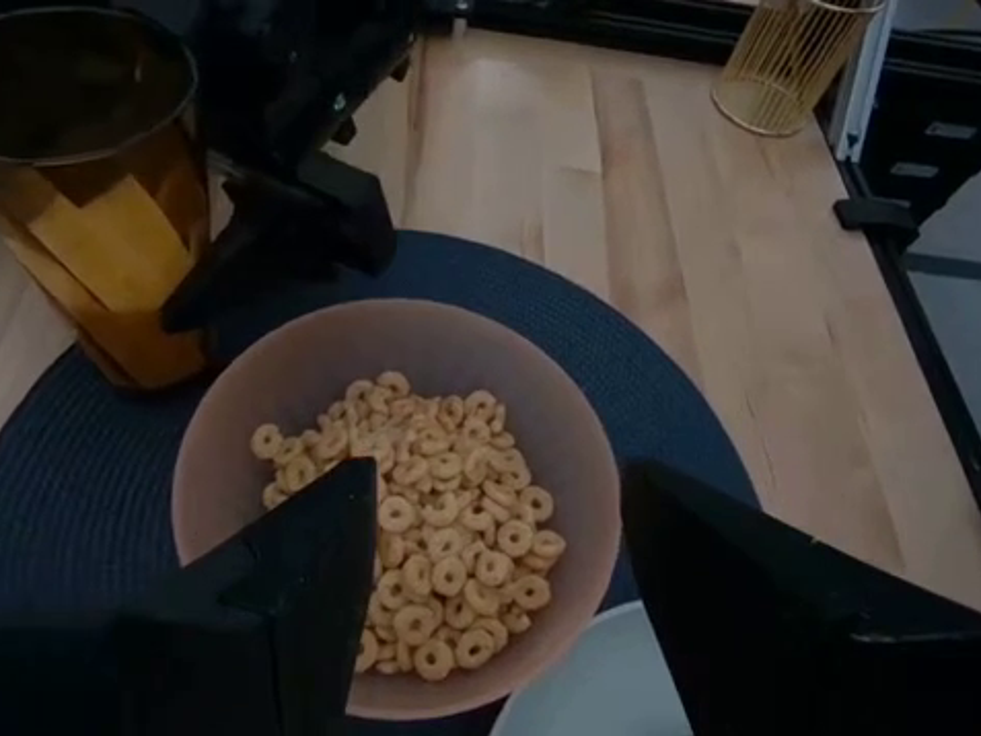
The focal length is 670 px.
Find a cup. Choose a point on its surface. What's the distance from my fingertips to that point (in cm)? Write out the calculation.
Where the fingertips would meet: pixel (512, 491), depth ≈ 11.0 cm
Cup: pixel (50, 91), depth ≈ 25.3 cm
Forward = object depth − fingertip depth = 25.3 − 11.0 = 14.3 cm
Right of the fingertips ≈ -16.4 cm
Down from the fingertips ≈ -12.8 cm
Distance = √(forward² + right² + down²) = √(14.3² + (-16.4)² + (-12.8)²) = 25.2 cm
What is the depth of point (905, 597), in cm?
6.3
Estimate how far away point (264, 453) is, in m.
0.290
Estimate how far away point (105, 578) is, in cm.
28.0
